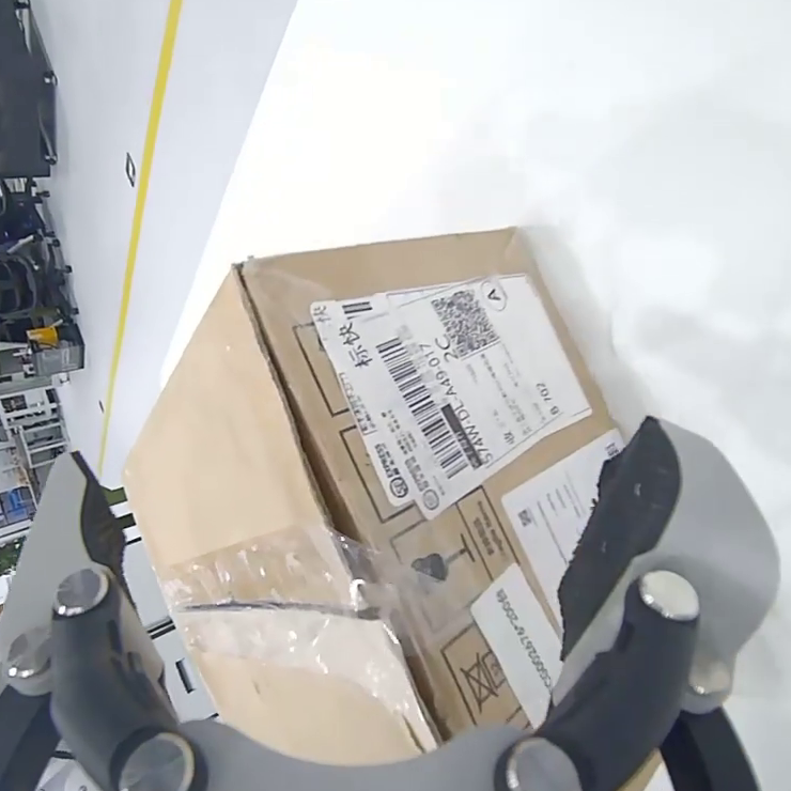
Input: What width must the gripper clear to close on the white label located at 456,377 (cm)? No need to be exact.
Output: About 8 cm across.
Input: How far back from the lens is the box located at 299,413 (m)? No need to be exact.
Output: Close to 0.16 m.
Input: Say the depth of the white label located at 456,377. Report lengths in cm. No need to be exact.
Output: Somewhere near 20 cm.
